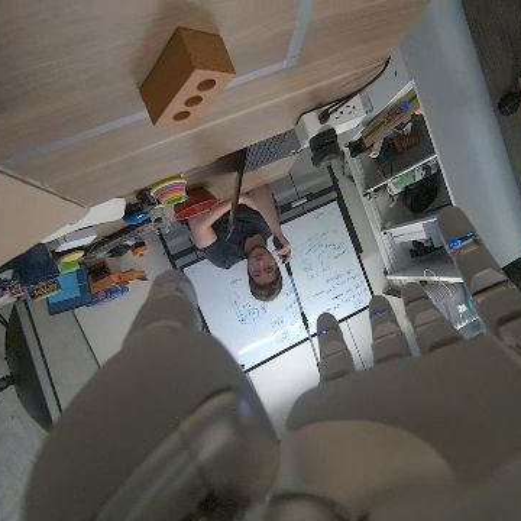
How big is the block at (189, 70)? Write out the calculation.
Real size ≈ 11.1 cm
Opposite edges: (150, 119), (219, 36)
Size in the image = √((219 - 150)² + (119 - 36)²) = 108 px
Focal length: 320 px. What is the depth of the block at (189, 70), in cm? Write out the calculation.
Depth = focal length · real size / size in the image = 320 · 11.1 / 108 = 32.9 cm
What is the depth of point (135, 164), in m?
0.547
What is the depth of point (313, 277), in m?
2.278
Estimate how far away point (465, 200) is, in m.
1.600
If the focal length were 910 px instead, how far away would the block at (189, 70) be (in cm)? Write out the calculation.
Depth = focal length · real size / size in the image = 910 · 11.1 / 108 = 93.5 cm
